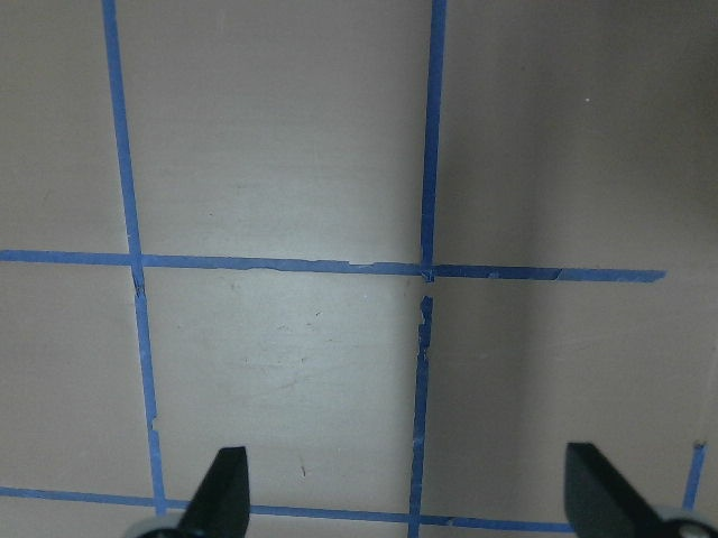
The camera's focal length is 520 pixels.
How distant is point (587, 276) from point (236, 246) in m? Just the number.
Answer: 0.279
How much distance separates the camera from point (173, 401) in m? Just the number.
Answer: 0.461
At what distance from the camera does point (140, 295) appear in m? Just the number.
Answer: 0.435
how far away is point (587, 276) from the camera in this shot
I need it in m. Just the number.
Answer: 0.408
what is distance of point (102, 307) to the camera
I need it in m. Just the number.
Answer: 0.441
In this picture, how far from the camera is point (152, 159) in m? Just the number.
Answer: 0.404
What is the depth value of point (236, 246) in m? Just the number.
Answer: 0.419
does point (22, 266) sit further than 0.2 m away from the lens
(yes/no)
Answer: yes
